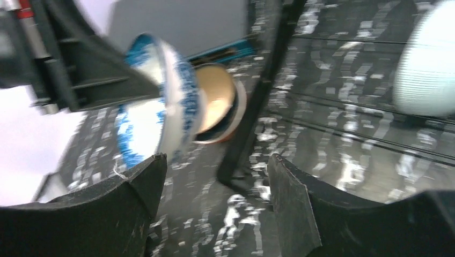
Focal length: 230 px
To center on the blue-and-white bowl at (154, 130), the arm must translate left.
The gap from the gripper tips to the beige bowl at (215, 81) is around 24.3 cm.
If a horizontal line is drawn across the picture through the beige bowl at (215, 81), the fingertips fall below it.
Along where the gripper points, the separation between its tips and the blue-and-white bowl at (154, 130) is 6.1 cm.
